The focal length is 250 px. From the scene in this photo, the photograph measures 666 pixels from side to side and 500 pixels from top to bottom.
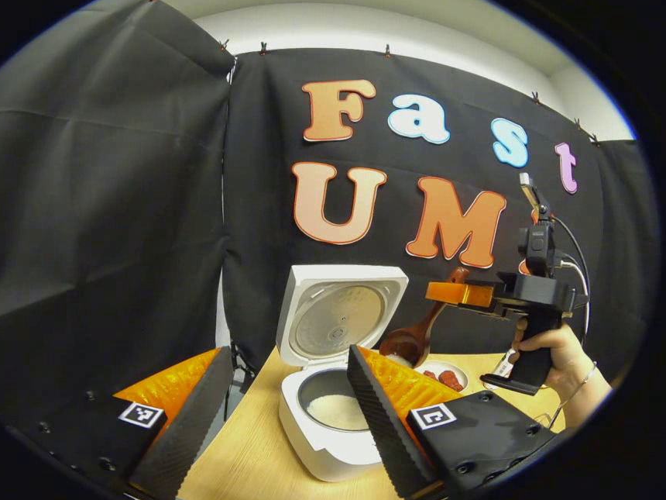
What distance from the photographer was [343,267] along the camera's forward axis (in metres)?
0.384

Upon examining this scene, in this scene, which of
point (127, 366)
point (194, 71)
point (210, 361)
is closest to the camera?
point (210, 361)

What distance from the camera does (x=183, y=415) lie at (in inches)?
2.52

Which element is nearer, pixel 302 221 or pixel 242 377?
pixel 302 221

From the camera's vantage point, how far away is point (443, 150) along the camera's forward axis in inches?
29.01

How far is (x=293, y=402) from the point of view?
1.215 ft

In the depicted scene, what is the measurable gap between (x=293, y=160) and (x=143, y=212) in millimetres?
529

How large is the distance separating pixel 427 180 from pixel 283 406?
0.819m

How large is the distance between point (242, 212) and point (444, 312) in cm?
85.0

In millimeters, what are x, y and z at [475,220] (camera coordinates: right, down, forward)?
(507, -114, 761)

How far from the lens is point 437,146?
0.738m

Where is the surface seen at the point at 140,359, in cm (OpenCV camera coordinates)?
(-51.5, 35.3, 46.5)

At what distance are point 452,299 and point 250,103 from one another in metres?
0.956

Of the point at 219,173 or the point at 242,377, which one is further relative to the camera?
the point at 242,377

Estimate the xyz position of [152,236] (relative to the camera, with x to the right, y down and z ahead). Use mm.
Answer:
(-451, -39, 505)

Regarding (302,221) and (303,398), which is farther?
(302,221)

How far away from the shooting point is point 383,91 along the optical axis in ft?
2.351

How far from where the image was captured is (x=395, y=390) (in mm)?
98

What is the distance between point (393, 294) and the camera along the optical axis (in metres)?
0.420

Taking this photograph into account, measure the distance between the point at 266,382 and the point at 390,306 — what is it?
1.402 feet

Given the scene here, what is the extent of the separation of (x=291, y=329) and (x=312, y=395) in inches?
9.67

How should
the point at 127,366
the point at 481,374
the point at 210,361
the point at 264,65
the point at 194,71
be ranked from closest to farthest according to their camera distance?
the point at 210,361, the point at 127,366, the point at 194,71, the point at 481,374, the point at 264,65

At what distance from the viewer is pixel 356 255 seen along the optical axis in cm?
84.2
